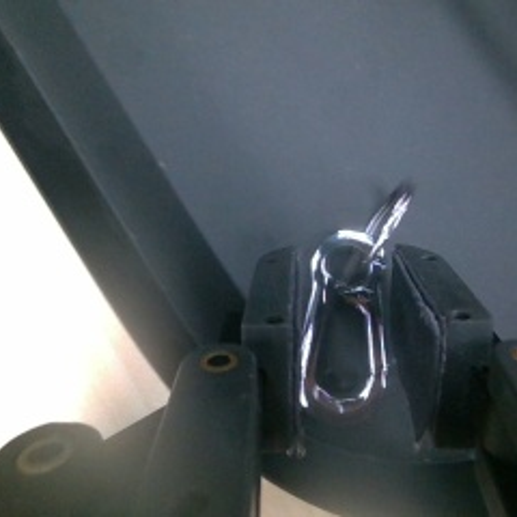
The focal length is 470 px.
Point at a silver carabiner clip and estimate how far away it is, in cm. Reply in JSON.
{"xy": [347, 257], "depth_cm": 10.8}
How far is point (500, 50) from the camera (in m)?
0.124
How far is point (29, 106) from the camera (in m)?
0.124
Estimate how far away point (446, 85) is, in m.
0.125
